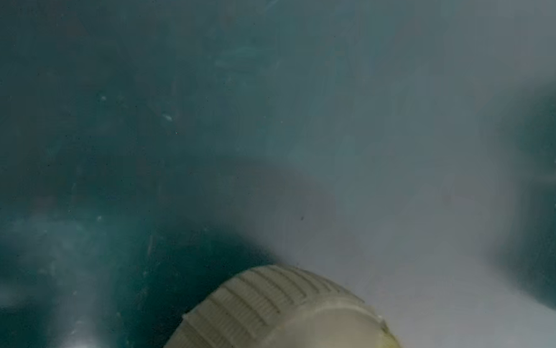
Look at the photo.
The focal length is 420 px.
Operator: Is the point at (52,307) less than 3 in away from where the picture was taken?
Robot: no
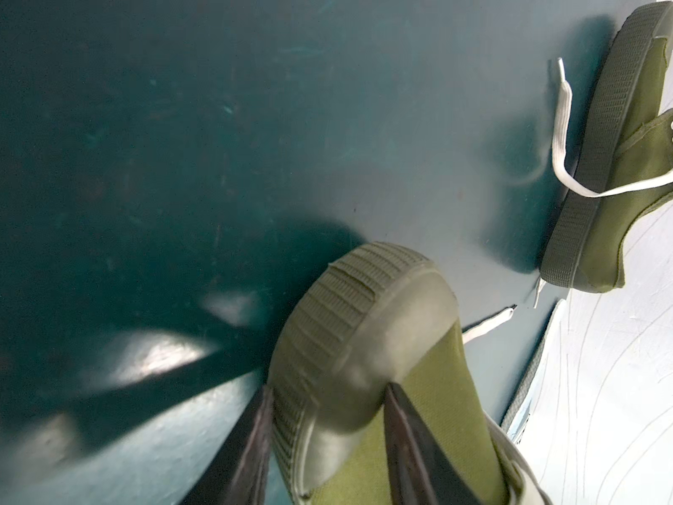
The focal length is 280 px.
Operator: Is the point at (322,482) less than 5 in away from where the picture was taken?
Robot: yes
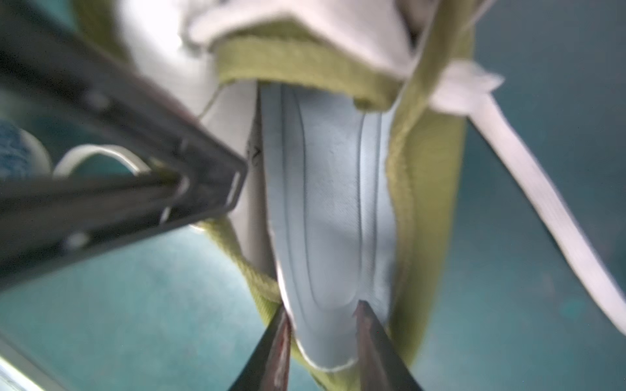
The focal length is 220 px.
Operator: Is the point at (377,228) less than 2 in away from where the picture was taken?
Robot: no
